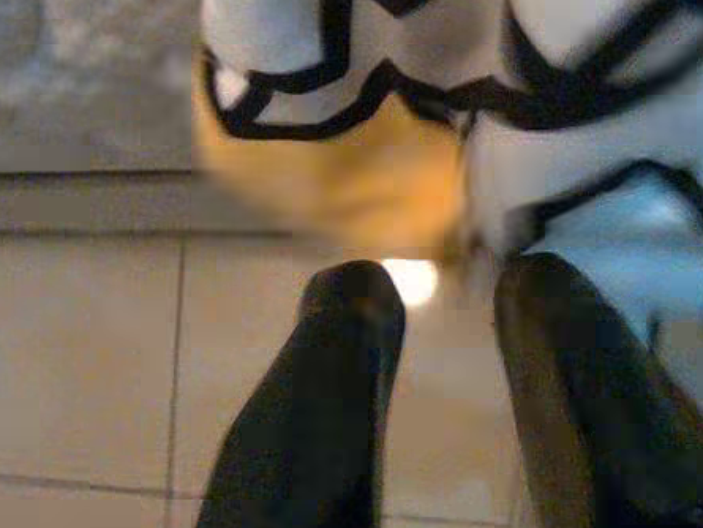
1. What margin of depth does pixel 651,217 have over pixel 555,332?
(A) 4.2 cm
(B) 2.2 cm
B
2. Farther one, pixel 547,260 or pixel 340,452?
(A) pixel 340,452
(B) pixel 547,260
B
3. Which of these two is further from the camera: pixel 563,384, pixel 427,89?
(A) pixel 563,384
(B) pixel 427,89
B
4. what is distance of pixel 681,163 to the camera
(A) 8.5 cm
(B) 5.8 cm
(C) 12.3 cm
(D) 4.0 cm
A
